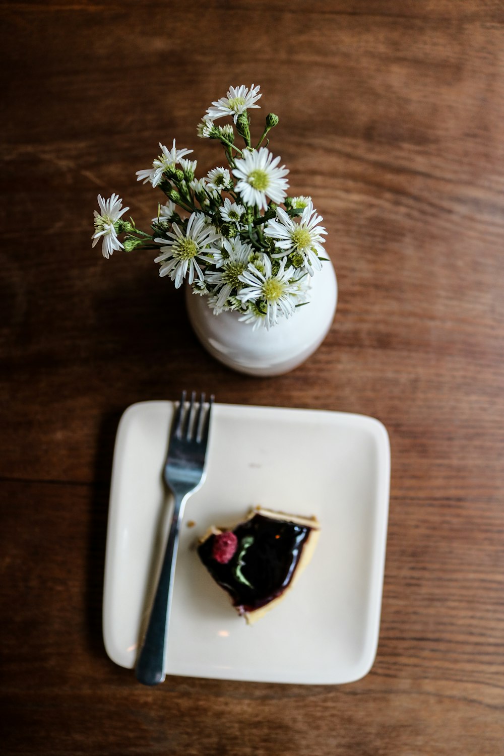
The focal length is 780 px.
The z-distance from the camera to the fork handle is 18.7 inches.
Depth comparison of the bouquet of white daisy and the silver fork: the farther is the silver fork.
The spot at [151, 435] appears at a camera distance of 19.3 inches.
